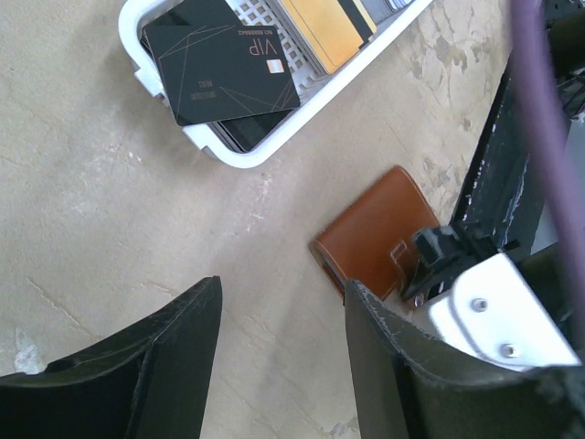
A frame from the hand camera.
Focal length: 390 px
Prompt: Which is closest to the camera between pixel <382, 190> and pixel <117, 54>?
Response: pixel <117, 54>

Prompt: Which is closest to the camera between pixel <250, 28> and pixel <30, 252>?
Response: pixel <30, 252>

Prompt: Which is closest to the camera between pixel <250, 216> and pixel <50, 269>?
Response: pixel <50, 269>

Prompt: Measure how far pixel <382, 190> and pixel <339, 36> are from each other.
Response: 0.117 m or so.

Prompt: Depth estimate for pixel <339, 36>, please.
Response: About 0.273 m from the camera.

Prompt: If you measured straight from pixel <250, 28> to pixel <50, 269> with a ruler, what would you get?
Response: I get 0.179 m.

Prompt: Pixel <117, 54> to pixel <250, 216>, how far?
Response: Looks like 0.126 m.

